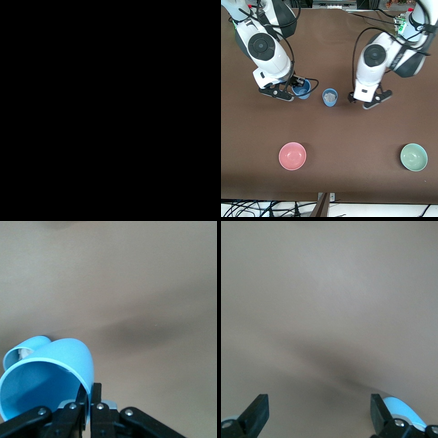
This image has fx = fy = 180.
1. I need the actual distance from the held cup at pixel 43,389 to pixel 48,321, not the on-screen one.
A string stretched from the held cup at pixel 43,389 to pixel 48,321 would measure 23.7 centimetres.
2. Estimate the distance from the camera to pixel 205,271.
The range from the camera to pixel 205,271 is 38.8 centimetres.
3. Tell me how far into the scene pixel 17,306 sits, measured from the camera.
The camera's distance to pixel 17,306 comes out to 39.7 centimetres.
